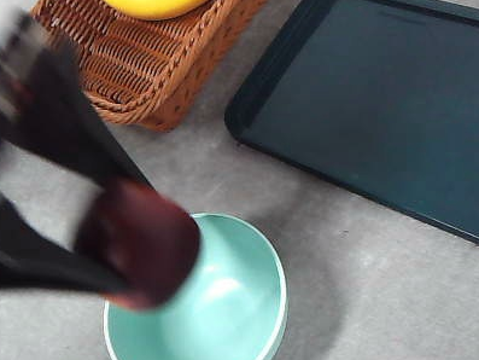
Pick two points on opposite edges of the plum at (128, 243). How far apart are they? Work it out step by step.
True size ~ 5.3 cm
Edge pixels: (86, 218), (186, 278)
Apparent size = sqrt((186 - 86)**2 + (278 - 218)**2) = 117 px
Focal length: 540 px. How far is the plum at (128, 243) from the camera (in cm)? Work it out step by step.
Depth = focal length * true size / apparent size = 540 * 5.3 / 117 = 24.5 cm
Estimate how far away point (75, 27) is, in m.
0.52
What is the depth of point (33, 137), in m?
0.24
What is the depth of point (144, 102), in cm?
40.4
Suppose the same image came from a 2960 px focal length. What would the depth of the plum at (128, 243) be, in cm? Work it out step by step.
Depth = focal length * true size / apparent size = 2960 * 5.3 / 117 = 134.1 cm
